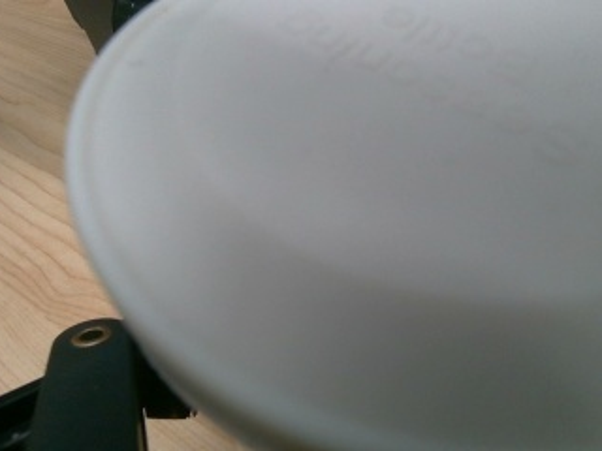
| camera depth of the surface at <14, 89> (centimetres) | 22.4 |
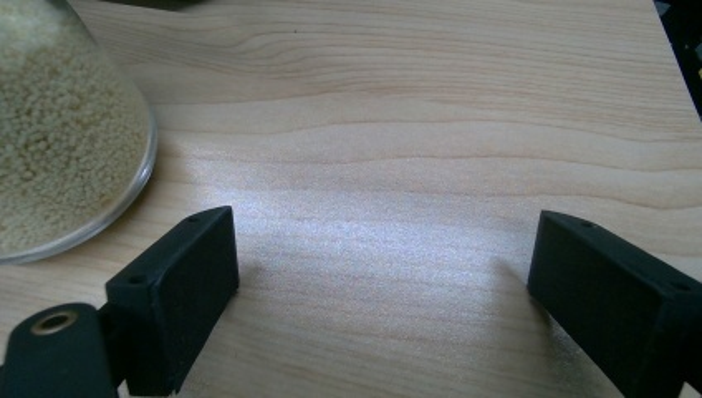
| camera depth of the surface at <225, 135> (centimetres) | 7.6 |
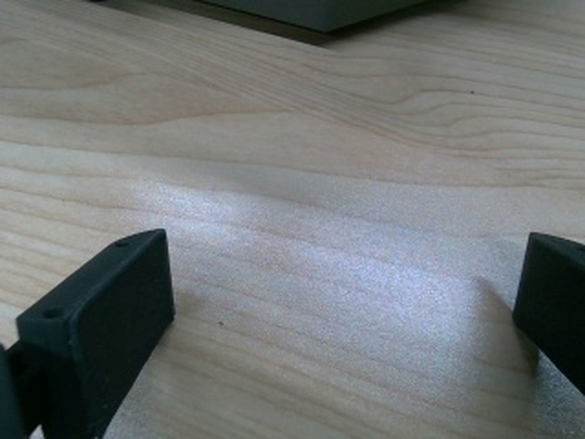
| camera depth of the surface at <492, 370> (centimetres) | 11.4 |
